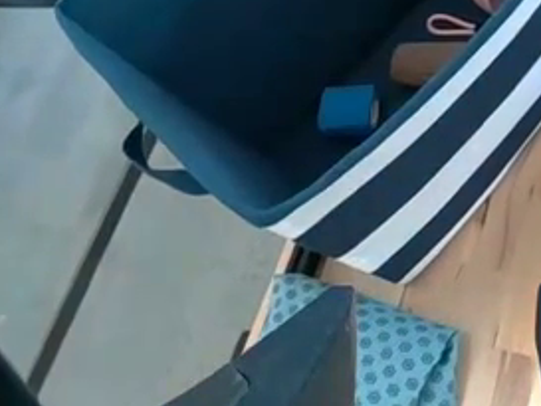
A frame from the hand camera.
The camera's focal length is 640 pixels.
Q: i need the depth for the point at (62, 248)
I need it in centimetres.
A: ~225.4 centimetres.
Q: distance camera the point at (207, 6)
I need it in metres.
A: ~0.544 metres.
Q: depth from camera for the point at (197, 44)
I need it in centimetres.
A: ~55.5 centimetres.
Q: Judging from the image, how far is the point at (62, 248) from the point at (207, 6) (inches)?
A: ~72.5 inches.
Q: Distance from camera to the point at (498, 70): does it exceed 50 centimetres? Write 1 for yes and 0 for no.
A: 0
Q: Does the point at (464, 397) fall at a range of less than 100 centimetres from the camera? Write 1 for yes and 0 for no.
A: 1
